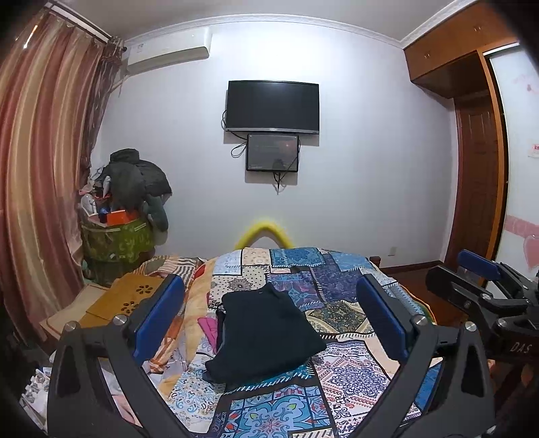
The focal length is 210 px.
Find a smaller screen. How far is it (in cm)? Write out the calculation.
Position in the image: (272, 153)
Edge pixels: (246, 151), (297, 154)
Apparent span = sqrt((297 - 246)**2 + (154 - 151)**2) = 51 px
Actual span ~ 38.6 cm
Depth = focal length * actual span / apparent span = 210 * 38.6 / 51 = 158.9 cm
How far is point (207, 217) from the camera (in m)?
1.682
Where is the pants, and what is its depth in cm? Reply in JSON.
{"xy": [265, 333], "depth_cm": 43.9}
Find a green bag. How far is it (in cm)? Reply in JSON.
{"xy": [121, 241], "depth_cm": 122.6}
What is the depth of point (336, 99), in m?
1.497
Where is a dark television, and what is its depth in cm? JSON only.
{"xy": [272, 106], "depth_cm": 144.5}
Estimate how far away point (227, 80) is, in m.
1.431
